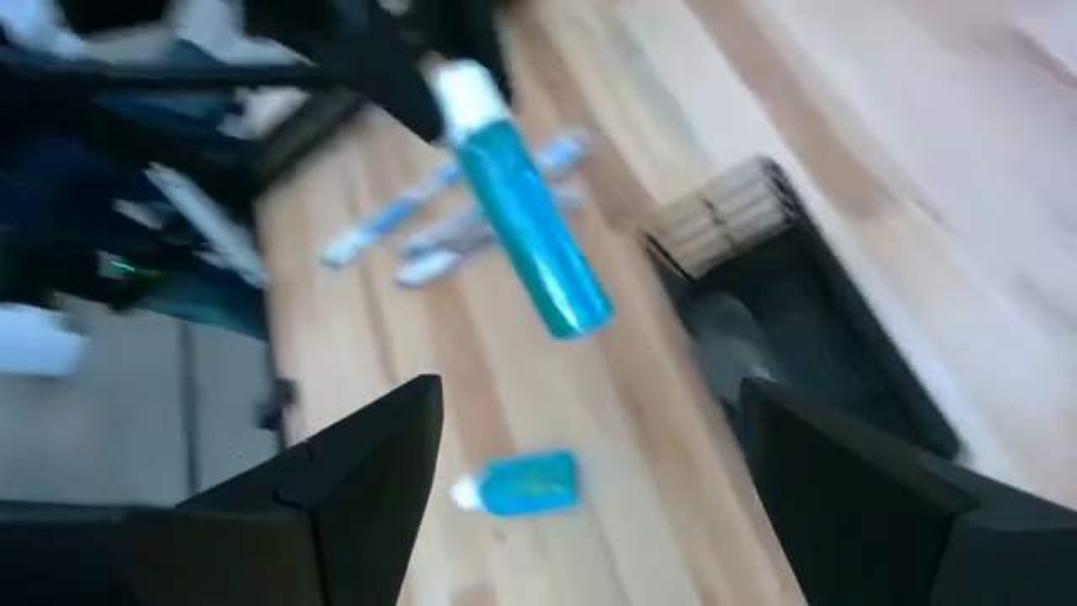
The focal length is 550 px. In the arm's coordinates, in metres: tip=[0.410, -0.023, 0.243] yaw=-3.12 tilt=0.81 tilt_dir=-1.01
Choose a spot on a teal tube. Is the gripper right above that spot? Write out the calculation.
Teal tube: pixel (569, 300)
Where the gripper would land: (763, 453)
Offset right in the picture ≈ -0.023 m
Offset up in the picture ≈ 0.036 m
Picture right, in the arm's axes = (cos(yaw), sin(yaw)) = (cos(-3.12), sin(-3.12)) = (-1.000, -0.022)
Picture up, in the arm's axes = (-sin(yaw), cos(yaw)) = (0.022, -1.000)
Move = offset right · picture right + offset up · picture up = -0.023 · (-1.000, -0.022) + 0.036 · (0.022, -1.000) = (0.024, -0.035) m
Goal = tip + move = (0.410, -0.023) + (0.024, -0.035) = (0.434, -0.058) m
Length of the move = √(0.024² + (-0.035)²) = 0.042 m
Lined up (within 0.02 m)? 0.042 ≥ 0.02, so no
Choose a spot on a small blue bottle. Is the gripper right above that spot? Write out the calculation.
Small blue bottle: pixel (525, 485)
Where the gripper would land: (763, 453)
Offset right in the picture ≈ -0.151 m
Offset up in the picture ≈ -0.018 m
Picture right, in the arm's axes = (cos(yaw), sin(yaw)) = (cos(-3.12), sin(-3.12)) = (-1.000, -0.022)
Picture up, in the arm's axes = (-sin(yaw), cos(yaw)) = (0.022, -1.000)
Move = offset right · picture right + offset up · picture up = -0.151 · (-1.000, -0.022) + (-0.018) · (0.022, -1.000) = (0.151, 0.021) m
Goal = tip + move = (0.410, -0.023) + (0.151, 0.021) = (0.561, -0.002) m
Length of the move = √(0.151² + 0.021²) = 0.152 m
Lined up (within 0.02 m)? 0.152 ≥ 0.02, so no
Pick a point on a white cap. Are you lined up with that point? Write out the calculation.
White cap: pixel (461, 81)
Where the gripper would land: (763, 453)
Offset right in the picture ≈ -0.043 m
Offset up in the picture ≈ 0.100 m
Picture right, in the arm's axes = (cos(yaw), sin(yaw)) = (cos(-3.12), sin(-3.12)) = (-1.000, -0.022)
Picture up, in the arm's axes = (-sin(yaw), cos(yaw)) = (0.022, -1.000)
Move = offset right · picture right + offset up · picture up = -0.043 · (-1.000, -0.022) + 0.100 · (0.022, -1.000) = (0.045, -0.099) m
Goal = tip + move = (0.410, -0.023) + (0.045, -0.099) = (0.455, -0.122) m
Length of the move = √(0.045² + (-0.099)²) = 0.109 m
Lined up (within 0.02 m)? 0.109 ≥ 0.02, so no
